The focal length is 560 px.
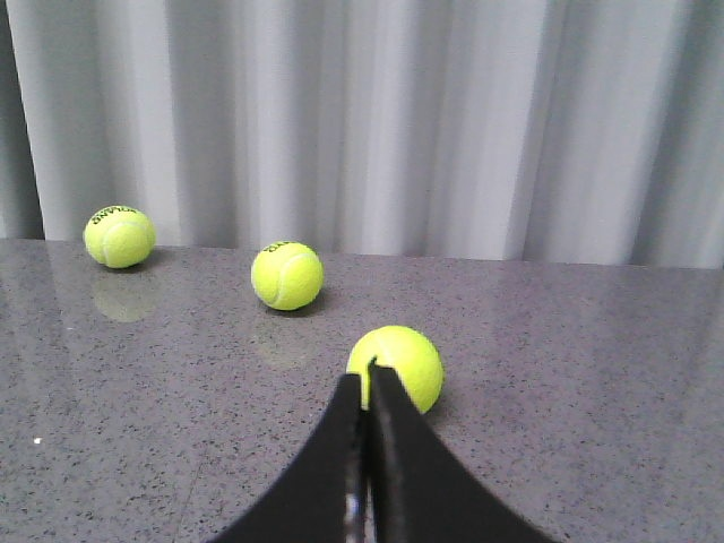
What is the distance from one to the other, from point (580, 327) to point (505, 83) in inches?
11.00

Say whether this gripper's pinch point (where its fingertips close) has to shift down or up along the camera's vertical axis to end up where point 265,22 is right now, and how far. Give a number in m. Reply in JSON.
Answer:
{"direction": "up", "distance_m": 0.284}

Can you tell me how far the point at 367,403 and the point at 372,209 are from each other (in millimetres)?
585

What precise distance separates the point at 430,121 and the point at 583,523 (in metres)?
0.456

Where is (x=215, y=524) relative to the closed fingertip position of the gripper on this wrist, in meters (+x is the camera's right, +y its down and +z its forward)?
(-0.082, 0.115, 0.195)

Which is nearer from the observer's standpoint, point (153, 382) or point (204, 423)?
point (204, 423)

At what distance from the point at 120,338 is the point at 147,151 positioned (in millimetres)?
259

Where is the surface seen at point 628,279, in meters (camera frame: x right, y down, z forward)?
(0.321, 0.026, 0.668)

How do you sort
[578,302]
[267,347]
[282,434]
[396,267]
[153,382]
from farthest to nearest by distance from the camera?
[396,267], [578,302], [267,347], [153,382], [282,434]

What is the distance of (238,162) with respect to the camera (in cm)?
68.3

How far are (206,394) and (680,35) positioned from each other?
60.5 cm

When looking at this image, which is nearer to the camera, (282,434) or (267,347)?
(282,434)

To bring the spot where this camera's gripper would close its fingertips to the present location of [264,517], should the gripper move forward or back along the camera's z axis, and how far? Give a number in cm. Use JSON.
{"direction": "back", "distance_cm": 5.0}

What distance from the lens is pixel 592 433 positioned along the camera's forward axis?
15.77 inches

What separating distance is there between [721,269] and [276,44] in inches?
23.98

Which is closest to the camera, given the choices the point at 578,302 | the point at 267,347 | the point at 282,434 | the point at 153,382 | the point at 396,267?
the point at 282,434

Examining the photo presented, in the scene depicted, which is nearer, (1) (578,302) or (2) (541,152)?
(1) (578,302)

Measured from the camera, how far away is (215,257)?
0.654 meters

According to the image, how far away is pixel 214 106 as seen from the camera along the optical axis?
0.646 metres

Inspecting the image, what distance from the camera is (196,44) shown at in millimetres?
609

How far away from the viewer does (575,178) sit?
0.682 metres

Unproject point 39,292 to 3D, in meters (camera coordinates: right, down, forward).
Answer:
(-0.311, 0.033, 0.547)

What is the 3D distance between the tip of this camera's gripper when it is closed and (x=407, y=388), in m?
0.260

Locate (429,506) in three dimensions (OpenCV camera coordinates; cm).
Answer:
(0.9, 3.0, 6.8)

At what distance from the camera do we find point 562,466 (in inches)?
14.51

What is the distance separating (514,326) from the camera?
1.774ft

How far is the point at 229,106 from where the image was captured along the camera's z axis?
65.4cm
